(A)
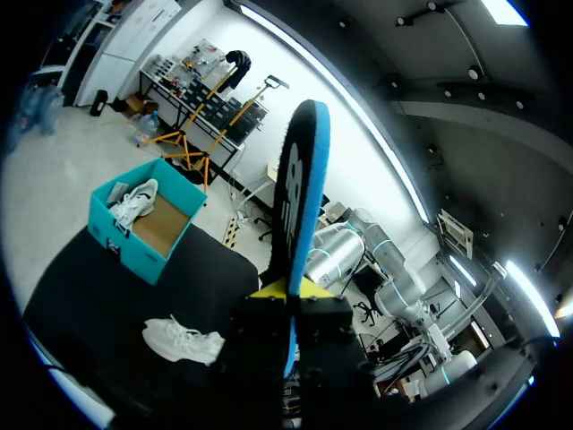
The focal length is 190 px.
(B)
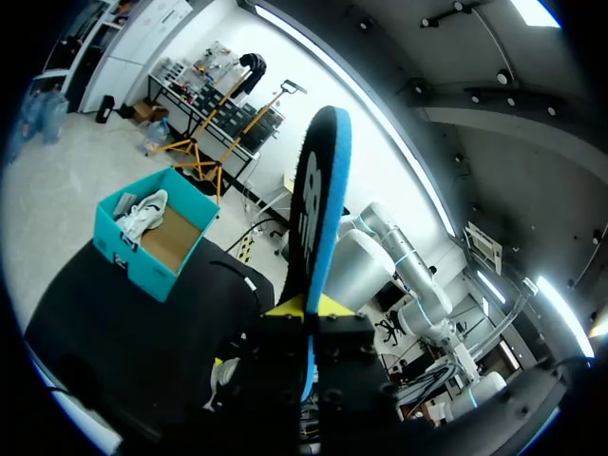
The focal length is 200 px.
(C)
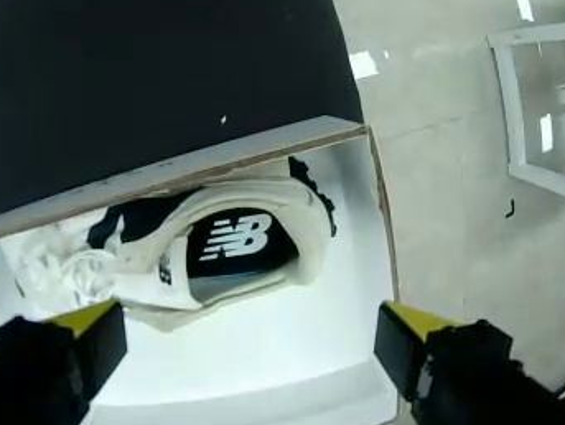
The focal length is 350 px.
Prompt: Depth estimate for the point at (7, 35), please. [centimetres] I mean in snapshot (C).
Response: 23 centimeters

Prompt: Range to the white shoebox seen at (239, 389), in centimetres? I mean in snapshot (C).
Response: 38 centimeters

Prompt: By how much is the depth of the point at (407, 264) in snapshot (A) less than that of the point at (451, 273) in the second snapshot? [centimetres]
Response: 415 centimeters

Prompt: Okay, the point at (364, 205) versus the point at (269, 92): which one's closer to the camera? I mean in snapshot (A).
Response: the point at (269, 92)

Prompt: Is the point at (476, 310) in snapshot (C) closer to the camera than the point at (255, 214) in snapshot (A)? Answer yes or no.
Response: yes

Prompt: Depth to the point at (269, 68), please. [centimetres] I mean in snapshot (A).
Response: 254 centimeters

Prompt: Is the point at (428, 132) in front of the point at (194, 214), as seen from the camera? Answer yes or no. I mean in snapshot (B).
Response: no

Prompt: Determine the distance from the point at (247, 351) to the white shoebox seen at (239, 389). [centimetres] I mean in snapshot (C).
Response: 7 centimeters

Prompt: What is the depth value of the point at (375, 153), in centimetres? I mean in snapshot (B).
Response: 337 centimeters

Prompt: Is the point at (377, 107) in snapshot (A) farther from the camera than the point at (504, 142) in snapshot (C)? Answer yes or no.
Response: yes

